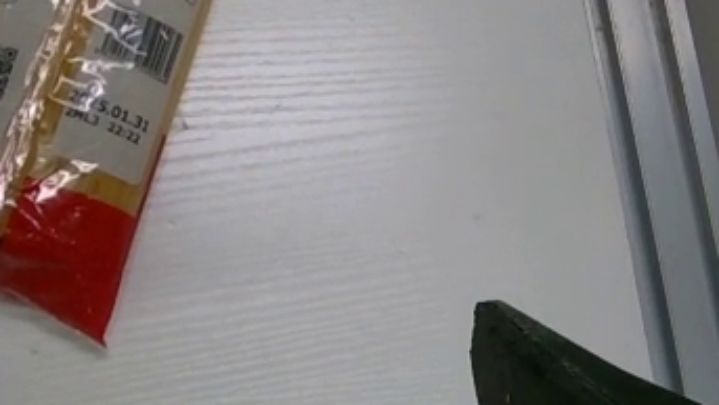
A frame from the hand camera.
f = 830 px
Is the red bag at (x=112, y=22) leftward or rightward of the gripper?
left

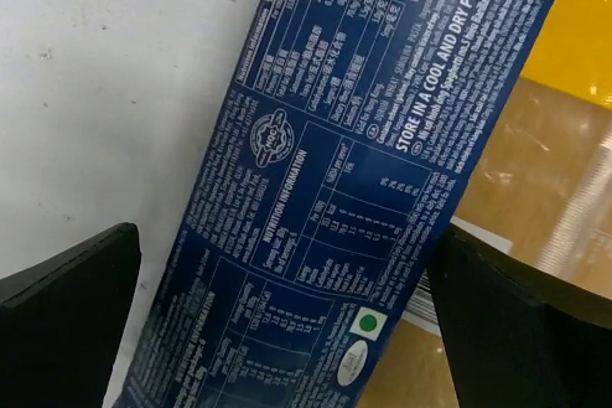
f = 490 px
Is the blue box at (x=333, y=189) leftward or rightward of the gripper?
right

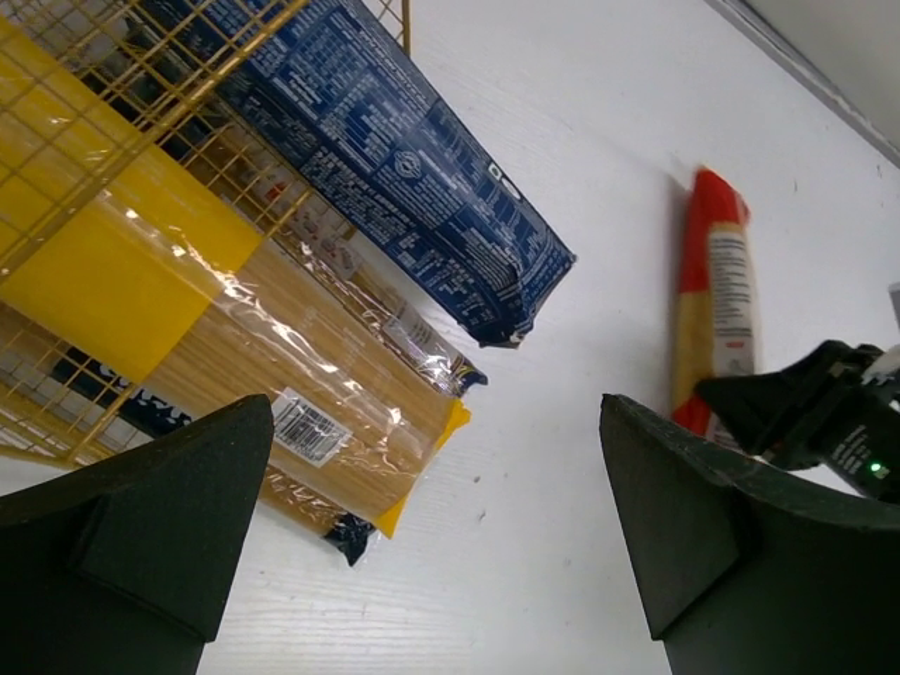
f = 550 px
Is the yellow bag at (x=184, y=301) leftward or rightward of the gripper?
left

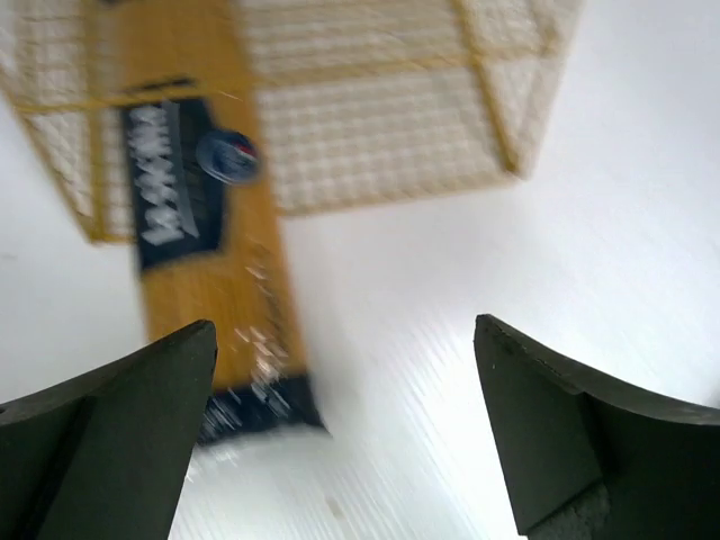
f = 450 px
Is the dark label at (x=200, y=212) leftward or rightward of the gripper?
left

